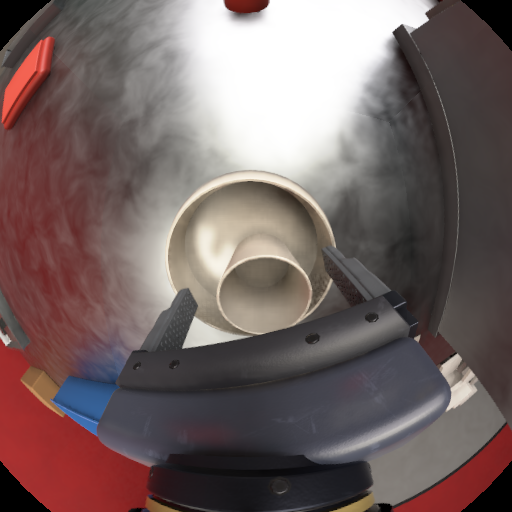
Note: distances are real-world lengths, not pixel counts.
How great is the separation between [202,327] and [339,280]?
201mm

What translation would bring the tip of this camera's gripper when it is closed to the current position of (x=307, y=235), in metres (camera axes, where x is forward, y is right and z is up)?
(0.047, 0.054, 0.040)

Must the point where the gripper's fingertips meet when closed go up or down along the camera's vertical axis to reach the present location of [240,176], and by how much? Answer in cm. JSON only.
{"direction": "up", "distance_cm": 7.8}

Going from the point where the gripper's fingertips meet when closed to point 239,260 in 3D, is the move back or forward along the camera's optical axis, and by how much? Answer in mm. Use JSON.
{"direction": "back", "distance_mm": 24}

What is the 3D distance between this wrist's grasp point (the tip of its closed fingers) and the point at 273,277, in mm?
56

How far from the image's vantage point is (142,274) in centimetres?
22.1

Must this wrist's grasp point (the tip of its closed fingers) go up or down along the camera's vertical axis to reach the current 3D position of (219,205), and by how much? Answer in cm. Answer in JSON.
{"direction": "up", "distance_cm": 6.9}

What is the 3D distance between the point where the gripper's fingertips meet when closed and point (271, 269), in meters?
0.052

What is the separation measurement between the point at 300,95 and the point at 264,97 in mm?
37

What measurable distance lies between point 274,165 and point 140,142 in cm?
14.8

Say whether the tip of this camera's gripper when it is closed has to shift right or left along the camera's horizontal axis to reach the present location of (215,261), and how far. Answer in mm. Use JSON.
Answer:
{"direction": "left", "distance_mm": 44}

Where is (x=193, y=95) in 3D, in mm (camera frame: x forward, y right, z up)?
(148, -64, 164)

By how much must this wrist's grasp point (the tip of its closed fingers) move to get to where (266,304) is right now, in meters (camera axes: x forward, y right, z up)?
(0.030, 0.010, -0.028)

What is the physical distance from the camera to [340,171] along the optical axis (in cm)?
17.9

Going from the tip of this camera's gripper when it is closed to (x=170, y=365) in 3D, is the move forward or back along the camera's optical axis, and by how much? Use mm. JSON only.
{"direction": "back", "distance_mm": 94}

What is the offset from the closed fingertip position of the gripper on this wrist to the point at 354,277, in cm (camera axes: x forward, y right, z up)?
(-5.7, 5.4, 0.7)

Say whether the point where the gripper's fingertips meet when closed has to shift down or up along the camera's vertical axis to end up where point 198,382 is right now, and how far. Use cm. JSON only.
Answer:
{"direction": "down", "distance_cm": 2.1}

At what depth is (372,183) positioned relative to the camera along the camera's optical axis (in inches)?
7.18

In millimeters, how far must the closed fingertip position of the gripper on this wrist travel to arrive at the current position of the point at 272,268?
52

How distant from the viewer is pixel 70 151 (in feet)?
0.508
